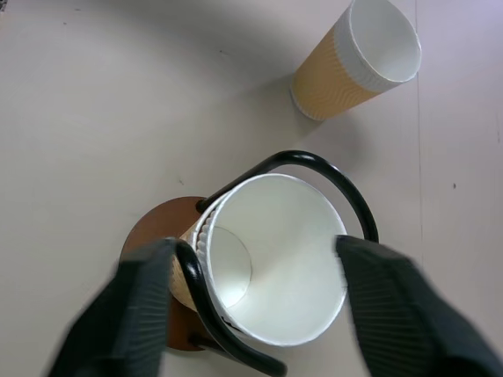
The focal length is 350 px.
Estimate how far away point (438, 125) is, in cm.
40.2
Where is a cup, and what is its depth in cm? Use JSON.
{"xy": [367, 37], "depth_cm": 28.0}
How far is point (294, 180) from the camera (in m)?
0.167
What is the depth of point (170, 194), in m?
0.256
